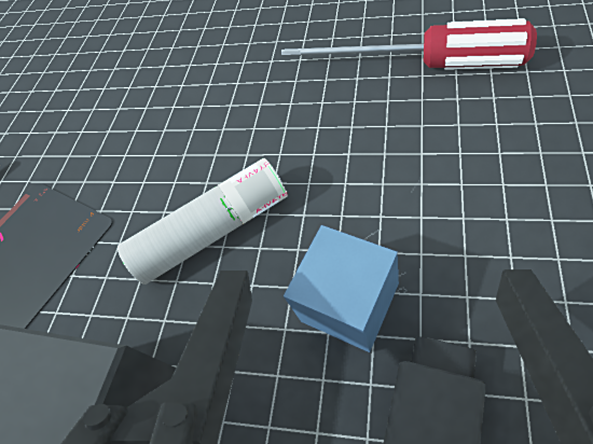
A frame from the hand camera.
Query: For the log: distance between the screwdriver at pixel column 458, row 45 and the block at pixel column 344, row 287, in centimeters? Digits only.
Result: 12.5
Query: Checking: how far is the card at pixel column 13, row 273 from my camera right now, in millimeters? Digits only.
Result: 192
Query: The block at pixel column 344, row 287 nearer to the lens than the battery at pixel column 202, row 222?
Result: Yes.
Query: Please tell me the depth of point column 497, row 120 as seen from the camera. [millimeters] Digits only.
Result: 178
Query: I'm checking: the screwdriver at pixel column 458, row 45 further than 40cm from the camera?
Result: No.
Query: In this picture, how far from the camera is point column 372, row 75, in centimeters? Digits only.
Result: 20.7
